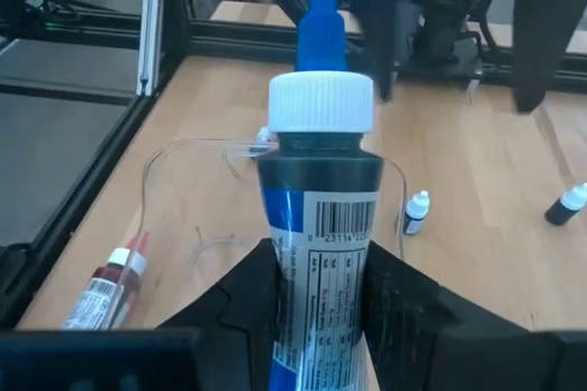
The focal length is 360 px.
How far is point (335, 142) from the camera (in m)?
0.089
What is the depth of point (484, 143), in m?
0.418
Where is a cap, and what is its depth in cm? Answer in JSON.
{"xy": [320, 99], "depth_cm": 8.5}
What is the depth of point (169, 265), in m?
0.311
